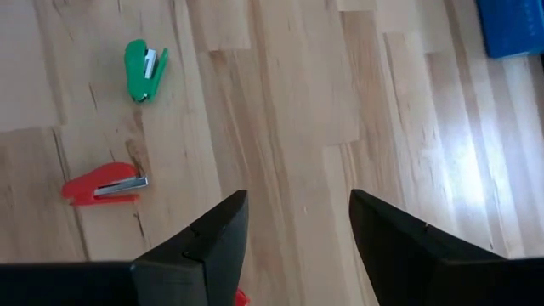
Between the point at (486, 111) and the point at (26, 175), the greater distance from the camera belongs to the point at (486, 111).
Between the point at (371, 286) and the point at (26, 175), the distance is 266 mm.
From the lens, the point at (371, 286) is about 238 mm away.
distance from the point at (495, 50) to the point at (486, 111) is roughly 66 mm
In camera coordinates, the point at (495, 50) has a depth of 296 mm.
